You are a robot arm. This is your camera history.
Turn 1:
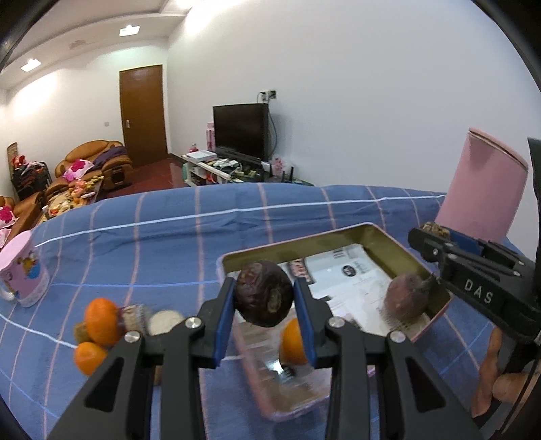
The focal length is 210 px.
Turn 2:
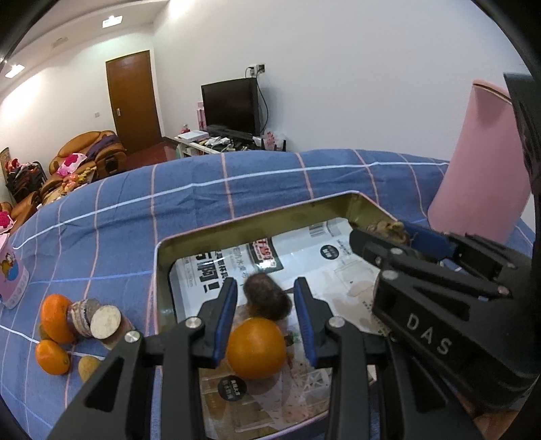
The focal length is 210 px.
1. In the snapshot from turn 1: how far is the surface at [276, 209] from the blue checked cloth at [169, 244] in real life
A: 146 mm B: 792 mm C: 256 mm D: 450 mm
A
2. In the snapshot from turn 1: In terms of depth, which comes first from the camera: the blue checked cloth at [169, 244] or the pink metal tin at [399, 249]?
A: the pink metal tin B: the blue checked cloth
A
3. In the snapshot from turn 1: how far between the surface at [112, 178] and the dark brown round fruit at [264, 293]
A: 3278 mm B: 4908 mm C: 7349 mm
A
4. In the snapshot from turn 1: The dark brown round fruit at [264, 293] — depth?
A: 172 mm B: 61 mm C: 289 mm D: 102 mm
D
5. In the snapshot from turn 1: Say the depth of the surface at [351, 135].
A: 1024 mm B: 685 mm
A
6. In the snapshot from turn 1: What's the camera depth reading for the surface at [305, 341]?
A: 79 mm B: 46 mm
A
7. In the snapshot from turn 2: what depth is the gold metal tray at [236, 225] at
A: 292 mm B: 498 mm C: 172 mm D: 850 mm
C
